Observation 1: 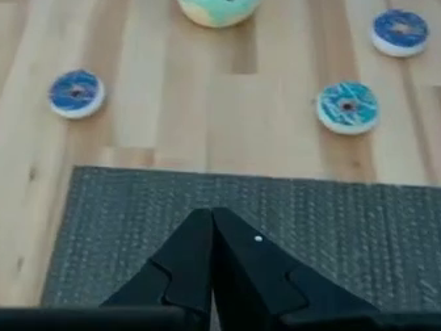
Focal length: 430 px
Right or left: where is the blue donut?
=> right
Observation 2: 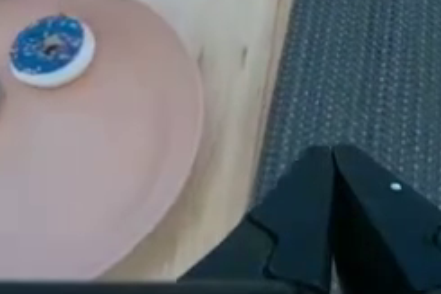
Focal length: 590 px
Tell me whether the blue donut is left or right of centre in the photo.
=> left
